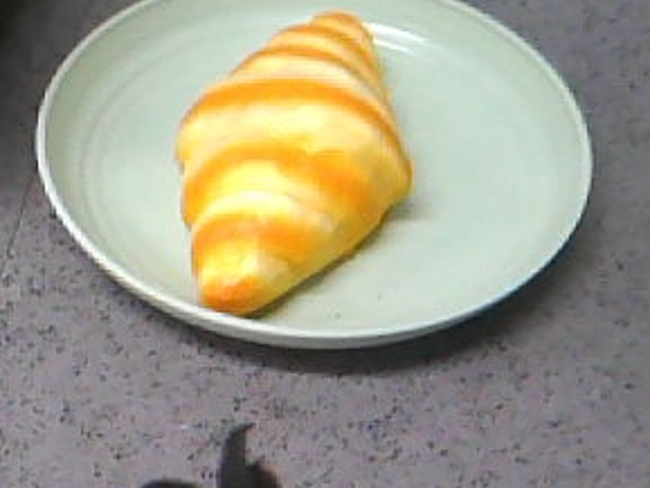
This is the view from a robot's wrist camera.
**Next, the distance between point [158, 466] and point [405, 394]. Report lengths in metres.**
about 0.082 metres

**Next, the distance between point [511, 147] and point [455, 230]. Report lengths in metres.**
about 0.046 metres

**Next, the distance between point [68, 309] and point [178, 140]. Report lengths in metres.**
about 0.071 metres

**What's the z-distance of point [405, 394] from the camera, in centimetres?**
about 35.6 centimetres

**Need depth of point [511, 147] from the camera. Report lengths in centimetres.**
about 42.3 centimetres

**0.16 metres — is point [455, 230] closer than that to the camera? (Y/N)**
N

